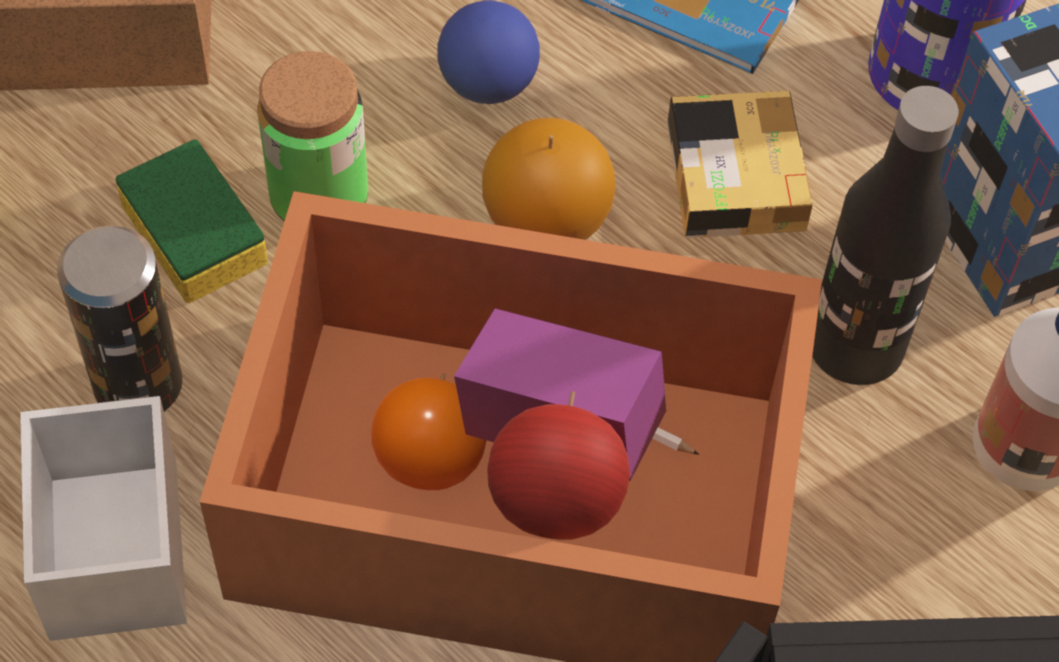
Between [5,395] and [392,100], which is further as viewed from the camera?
[392,100]

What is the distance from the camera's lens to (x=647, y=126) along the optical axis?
4.366ft

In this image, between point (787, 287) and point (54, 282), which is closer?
point (787, 287)

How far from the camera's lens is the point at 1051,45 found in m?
1.159

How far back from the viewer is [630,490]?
118.6 cm

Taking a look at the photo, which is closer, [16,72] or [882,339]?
[882,339]

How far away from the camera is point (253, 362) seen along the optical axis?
3.572 feet

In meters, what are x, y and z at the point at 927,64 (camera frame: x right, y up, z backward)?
(0.252, 0.168, -1.288)

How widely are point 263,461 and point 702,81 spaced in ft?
1.378

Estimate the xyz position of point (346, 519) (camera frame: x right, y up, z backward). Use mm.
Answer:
(-94, -96, -1041)

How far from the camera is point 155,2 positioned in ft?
4.164

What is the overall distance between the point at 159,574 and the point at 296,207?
0.717ft

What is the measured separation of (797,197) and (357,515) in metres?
0.383

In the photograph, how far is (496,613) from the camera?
1093 millimetres

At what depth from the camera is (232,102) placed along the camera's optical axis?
1.332m

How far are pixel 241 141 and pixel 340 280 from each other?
17.1 centimetres

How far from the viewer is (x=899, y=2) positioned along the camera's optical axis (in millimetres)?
1270

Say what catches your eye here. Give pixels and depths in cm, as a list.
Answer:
- jar (312, 130): 118.9 cm
- box (738, 164): 128.0 cm
